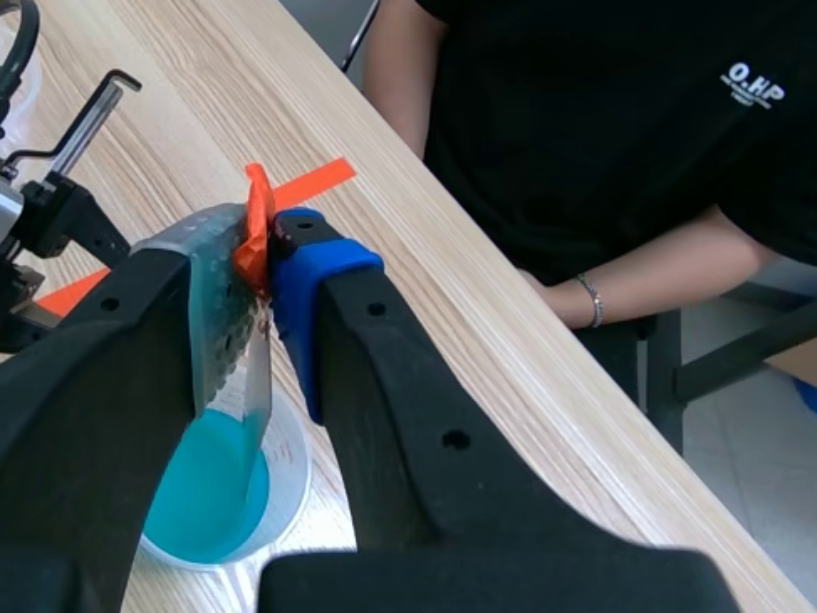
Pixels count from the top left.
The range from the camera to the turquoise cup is 0.36 m.
